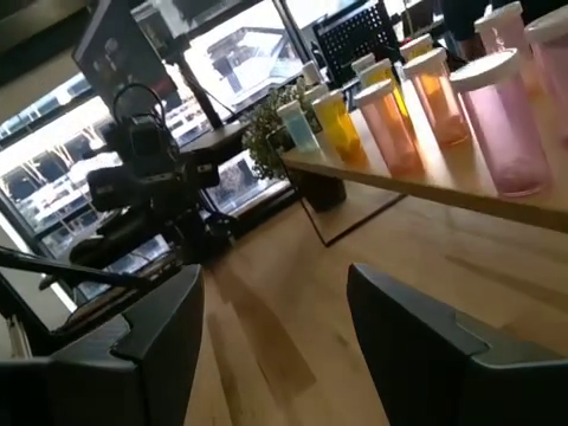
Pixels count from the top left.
- I need the length of the pink bottle seen at column 486, row 82. Use inches. Round it. Answer in a sentence.
- I make the pink bottle seen at column 486, row 82 about 3 inches.
- Depth to the pink bottle seen at column 486, row 82, please. Use inches. Round it. Answer in a sentence.
- The camera is 7 inches from the pink bottle seen at column 486, row 82.
